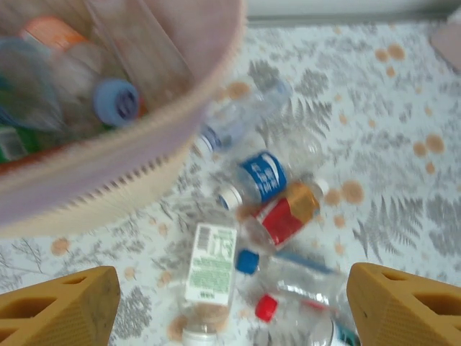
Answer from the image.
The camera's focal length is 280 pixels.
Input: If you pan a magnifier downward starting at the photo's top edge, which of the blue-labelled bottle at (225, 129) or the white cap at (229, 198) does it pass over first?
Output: the blue-labelled bottle
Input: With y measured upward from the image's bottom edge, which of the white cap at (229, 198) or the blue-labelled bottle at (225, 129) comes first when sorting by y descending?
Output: the blue-labelled bottle
